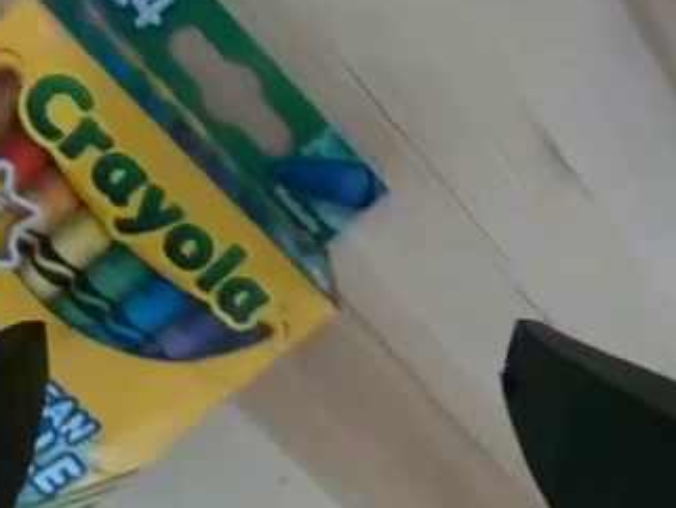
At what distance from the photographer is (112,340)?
11.3 cm

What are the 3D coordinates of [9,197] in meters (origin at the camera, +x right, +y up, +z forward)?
(-0.053, 0.009, 0.102)

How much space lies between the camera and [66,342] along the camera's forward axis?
0.11 metres

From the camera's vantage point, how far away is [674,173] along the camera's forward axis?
158 mm

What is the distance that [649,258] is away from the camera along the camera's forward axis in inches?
6.41

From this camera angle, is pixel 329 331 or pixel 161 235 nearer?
pixel 161 235

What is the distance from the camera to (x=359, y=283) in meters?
0.15

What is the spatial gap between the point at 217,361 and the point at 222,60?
0.06 meters

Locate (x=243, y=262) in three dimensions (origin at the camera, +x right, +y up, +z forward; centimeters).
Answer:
(-1.6, -0.1, 11.4)

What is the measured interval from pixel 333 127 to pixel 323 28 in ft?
0.07

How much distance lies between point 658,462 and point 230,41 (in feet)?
0.33

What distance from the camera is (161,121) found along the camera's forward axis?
10.8 centimetres

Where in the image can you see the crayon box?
[49, 308]

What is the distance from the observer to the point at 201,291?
0.372 ft

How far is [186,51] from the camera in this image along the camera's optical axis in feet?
0.43

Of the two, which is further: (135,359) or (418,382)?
(418,382)

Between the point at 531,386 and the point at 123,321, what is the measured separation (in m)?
0.06
